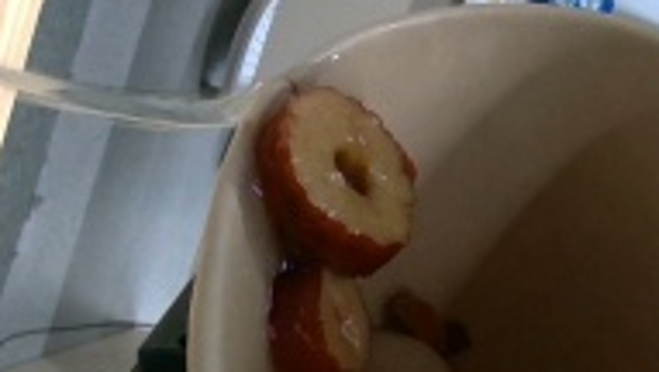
what is distance of the point at (305, 77) to the camera
In centimeters, please.
Answer: 9.1 centimeters
what is distance of the point at (640, 77) to the camera
In centimeters, please.
Answer: 9.5 centimeters
what is distance of the point at (453, 49) to the camera
In centimeters, please.
Answer: 9.8 centimeters
